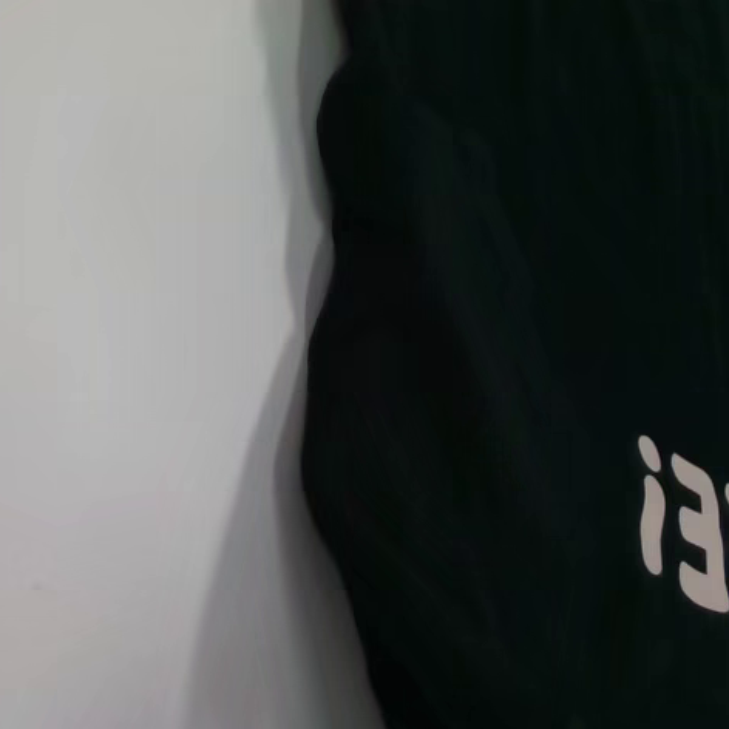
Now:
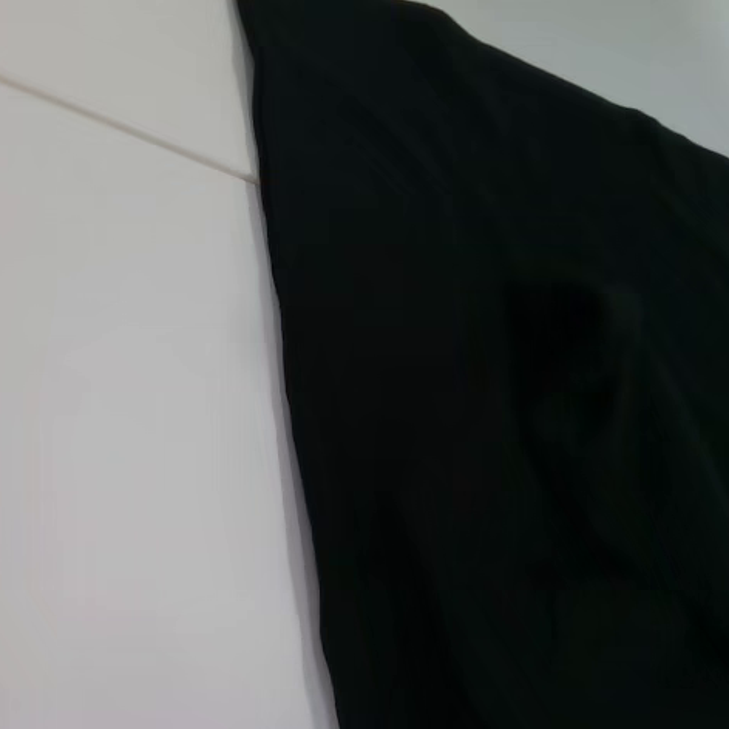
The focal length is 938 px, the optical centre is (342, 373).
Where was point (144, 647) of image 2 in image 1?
[201, 221]
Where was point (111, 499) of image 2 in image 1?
[186, 91]
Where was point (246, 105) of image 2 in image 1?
out of view
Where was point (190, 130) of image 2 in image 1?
out of view
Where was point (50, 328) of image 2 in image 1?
out of view
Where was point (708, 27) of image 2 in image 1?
out of view
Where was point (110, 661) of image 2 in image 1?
[175, 221]
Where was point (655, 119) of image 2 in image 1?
out of view
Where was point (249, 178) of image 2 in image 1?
out of view
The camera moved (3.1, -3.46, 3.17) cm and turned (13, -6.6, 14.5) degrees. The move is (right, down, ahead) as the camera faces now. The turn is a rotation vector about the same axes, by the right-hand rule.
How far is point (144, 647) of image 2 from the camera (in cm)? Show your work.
Same point in image 1: (201, 221)
Lens distortion: small
Corrected for the turn = (201, 221) rotated by (-13, 6.6, -14.5) degrees = (304, 460)
Shift in y = 460 - 647 = -187 px
Pixels from centre = 460 - 373 = 87 px
Depth = (focal length · move down - pixels from centre · move ahead) / shift = (938 · (-3.46) - 87 · 3.17) / (-187) = (-3245.48 - 275.79) / (-187) = -3521.27 / (-187) = 18.8 cm
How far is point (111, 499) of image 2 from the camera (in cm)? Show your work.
Same point in image 1: (186, 91)
Lens distortion: small
Corrected for the turn = (186, 91) rotated by (-13, 6.6, -14.5) degrees = (262, 344)
Shift in y = 344 - 499 = -155 px
Pixels from centre = 344 - 373 = -29 px
Depth = (focal length · move down - pixels from centre · move ahead) / shift = (938 · (-3.46) - (-29) · 3.17) / (-155) = (-3245.48 - (-91.93)) / (-155) = -3153.55 / (-155) = 20.3 cm
